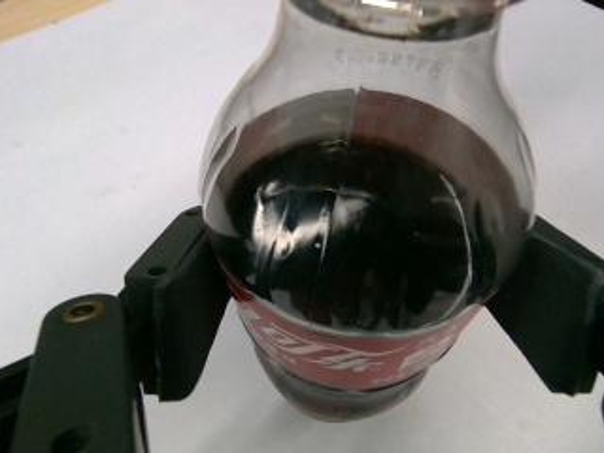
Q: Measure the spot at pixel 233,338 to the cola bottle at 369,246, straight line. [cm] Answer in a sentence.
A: The distance is about 14.9 centimeters.
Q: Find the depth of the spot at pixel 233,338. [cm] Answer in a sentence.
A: The depth is 20.1 centimeters.
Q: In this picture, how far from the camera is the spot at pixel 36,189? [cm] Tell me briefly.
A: 24.8 centimeters.
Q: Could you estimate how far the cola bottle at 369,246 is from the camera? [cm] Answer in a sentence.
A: It's 6.9 centimeters away.
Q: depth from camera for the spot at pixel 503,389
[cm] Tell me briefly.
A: Estimated at 18.9 centimeters.
